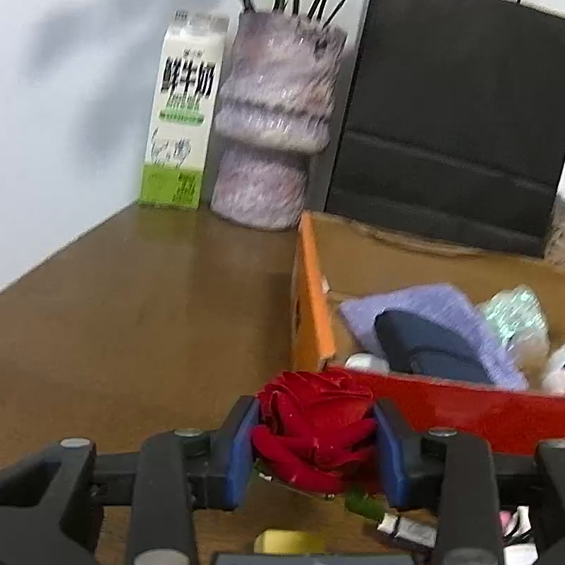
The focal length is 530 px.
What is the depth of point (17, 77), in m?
0.658
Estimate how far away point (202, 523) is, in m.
0.201
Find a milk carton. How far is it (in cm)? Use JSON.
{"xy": [190, 66], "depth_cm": 55.5}
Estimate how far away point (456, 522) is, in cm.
7.0
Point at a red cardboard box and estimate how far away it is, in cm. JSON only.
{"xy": [347, 257], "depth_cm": 42.8}
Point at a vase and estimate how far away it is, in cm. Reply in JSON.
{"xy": [276, 95], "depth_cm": 53.4}
